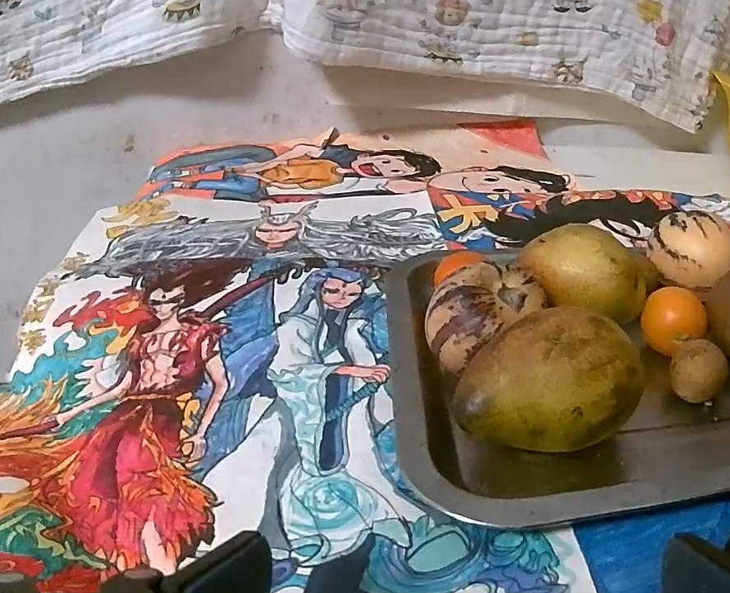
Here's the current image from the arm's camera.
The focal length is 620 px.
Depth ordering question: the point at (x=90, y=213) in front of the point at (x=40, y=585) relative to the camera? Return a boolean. false
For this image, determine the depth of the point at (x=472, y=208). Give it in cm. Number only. 43.9
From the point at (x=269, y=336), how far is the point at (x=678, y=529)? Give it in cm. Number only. 20.5
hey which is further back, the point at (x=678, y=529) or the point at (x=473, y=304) point at (x=473, y=304)
